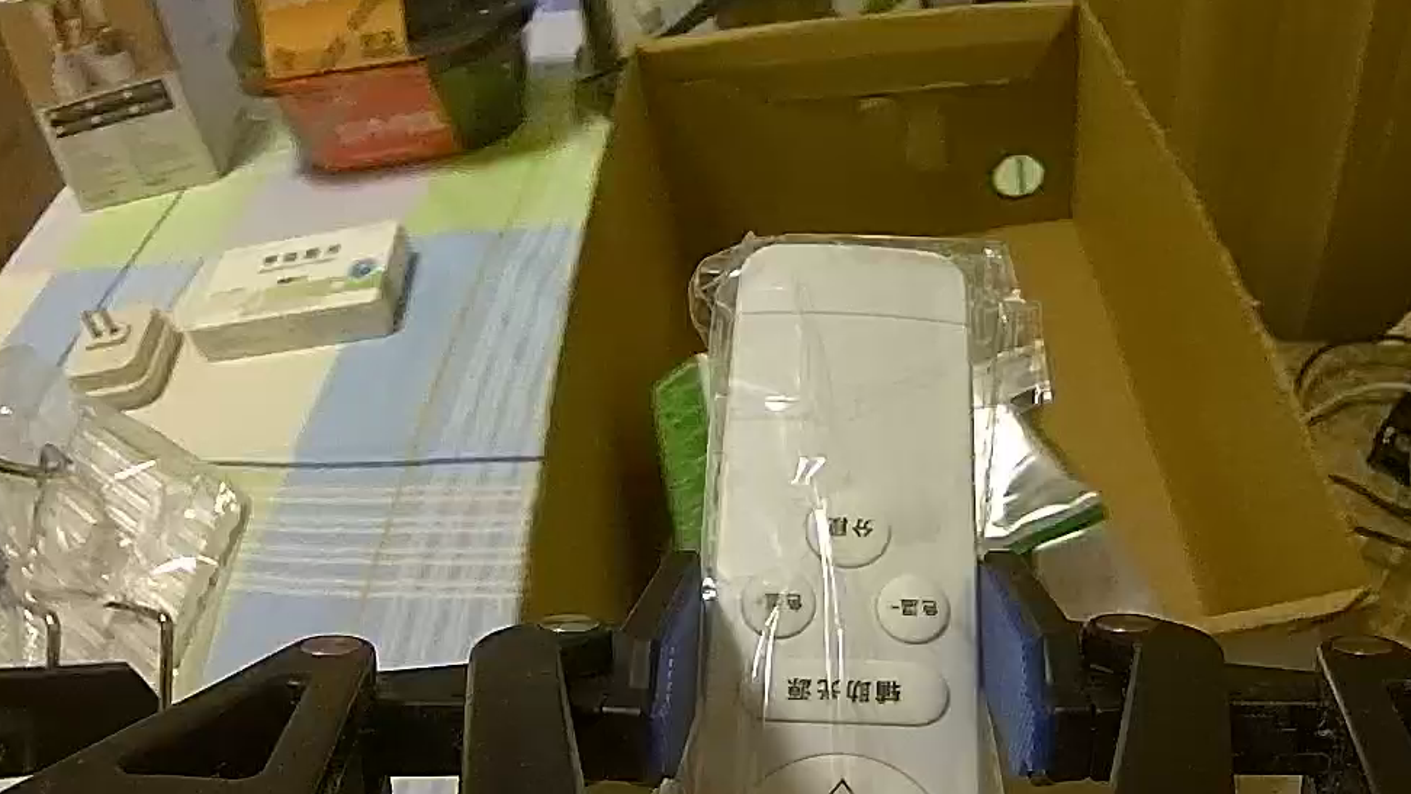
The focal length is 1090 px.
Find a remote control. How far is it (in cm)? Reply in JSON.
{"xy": [842, 710], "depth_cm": 12.4}
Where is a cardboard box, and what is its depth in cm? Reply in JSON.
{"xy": [116, 16], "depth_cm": 58.4}
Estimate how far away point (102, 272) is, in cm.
61.5
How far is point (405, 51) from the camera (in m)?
0.59
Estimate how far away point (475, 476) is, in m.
0.47
